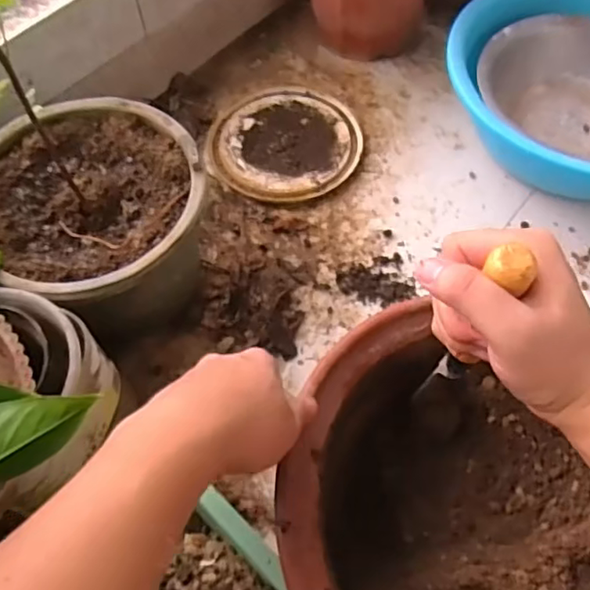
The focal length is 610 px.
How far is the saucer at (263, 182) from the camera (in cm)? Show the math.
Edges: (204, 144), (363, 144)
True span ≈ 21.2 cm
Span in pixels = 363 − 204 = 159 px
Distance = focal length × true span / span in pixels = 610 × 21.2 / 159 = 81.3 cm
